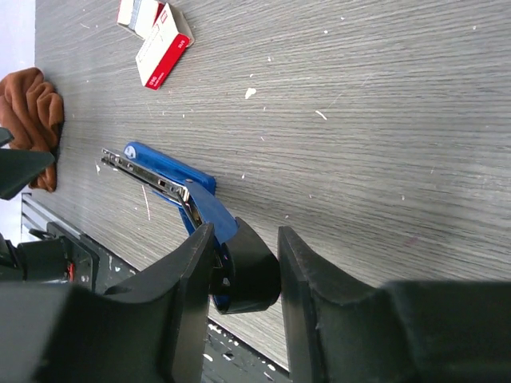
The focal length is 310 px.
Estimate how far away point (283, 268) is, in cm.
9.2
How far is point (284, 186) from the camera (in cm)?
21.6
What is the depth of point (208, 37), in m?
0.264
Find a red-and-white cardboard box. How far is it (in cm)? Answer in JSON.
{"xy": [169, 37], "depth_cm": 27.1}
